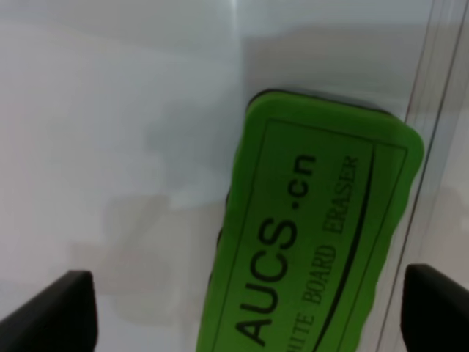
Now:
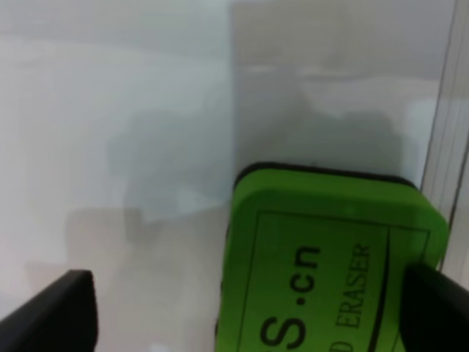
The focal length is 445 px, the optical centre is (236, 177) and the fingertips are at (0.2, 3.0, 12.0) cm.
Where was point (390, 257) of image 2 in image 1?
[373, 171]
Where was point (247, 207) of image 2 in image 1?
[258, 114]
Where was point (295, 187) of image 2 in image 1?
[299, 102]
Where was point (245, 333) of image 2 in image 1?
[245, 231]
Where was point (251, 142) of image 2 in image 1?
[262, 72]
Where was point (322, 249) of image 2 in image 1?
[317, 158]
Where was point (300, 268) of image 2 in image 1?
[297, 174]
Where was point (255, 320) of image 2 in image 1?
[256, 219]
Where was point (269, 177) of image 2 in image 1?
[278, 93]
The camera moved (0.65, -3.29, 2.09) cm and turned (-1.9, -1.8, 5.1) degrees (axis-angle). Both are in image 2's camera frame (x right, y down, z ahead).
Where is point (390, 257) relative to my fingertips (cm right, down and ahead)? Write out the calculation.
Match in image 1: (373, 171)
Lens distortion: small
With the camera's turn undone = (373, 171) rotated by (1.9, 1.8, -5.1) degrees = (387, 143)
Disparity in y = 143 - 257 = -114 px
Pixels from centre = 143 - 177 = -34 px
Depth = (focal length * move down - pixels from centre * move ahead) / disparity = (445 * (-3.29) - (-34) * 2.09) / (-114) = (-1464.05 - (-71.06)) / (-114) = -1392.99 / (-114) = 12.2 cm
Right of the camera = (x - centre x) * depth / focal length = (390 - 236) * 12.2 / 445 = 4.2 cm
Down from the camera = (y - centre y) * depth / focal length = (257 - 177) * 12.2 / 445 = 2.2 cm
Offset = (right, down, depth) - fingertips = (4.2, 2.2, 12.2) - (0.2, 3.0, 12.0) = (4.0, -0.8, 0.2) cm
Between the fingers? maybe
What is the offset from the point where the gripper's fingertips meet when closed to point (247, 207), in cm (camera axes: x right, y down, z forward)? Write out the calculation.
Match in image 1: (258, 114)
Lens distortion: small
With the camera's turn undone = (258, 114) rotated by (1.9, 1.8, -5.1) degrees = (266, 96)
Disparity in y = 96 - 207 = -111 px
Pixels from centre = 96 - 177 = -81 px
Depth = (focal length * move down - pixels from centre * move ahead) / disparity = (445 * (-3.29) - (-81) * 2.09) / (-111) = (-1464.05 - (-169.29)) / (-111) = -1294.76 / (-111) = 11.7 cm
Right of the camera = (x - centre x) * depth / focal length = (247 - 236) * 11.7 / 445 = 0.3 cm
Down from the camera = (y - centre y) * depth / focal length = (207 - 177) * 11.7 / 445 = 0.8 cm
Offset = (right, down, depth) - fingertips = (0.3, 0.8, 11.7) - (0.2, 3.0, 12.0) = (0.1, -2.2, -0.3) cm
Between the fingers? no
